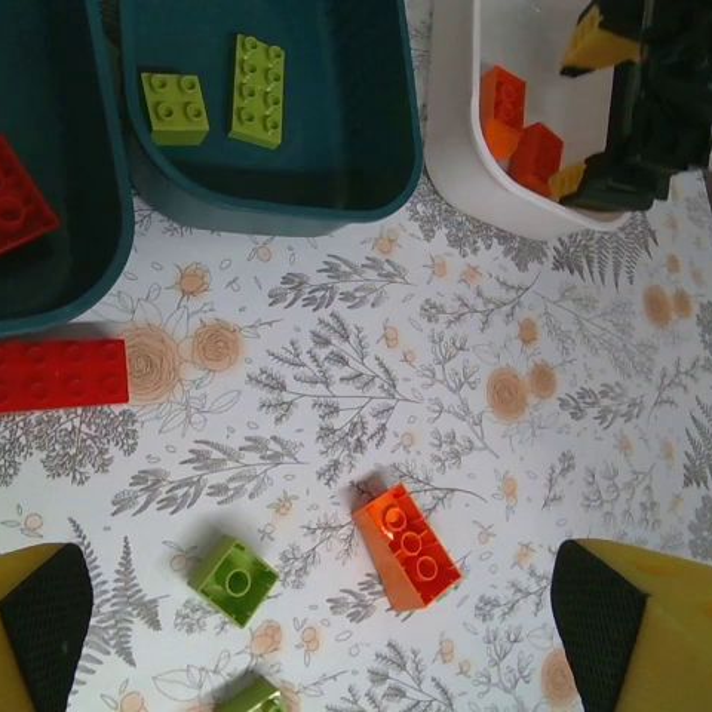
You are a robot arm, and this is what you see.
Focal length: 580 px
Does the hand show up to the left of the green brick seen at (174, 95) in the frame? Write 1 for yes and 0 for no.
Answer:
0
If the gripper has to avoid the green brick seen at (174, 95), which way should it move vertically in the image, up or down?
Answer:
Down.
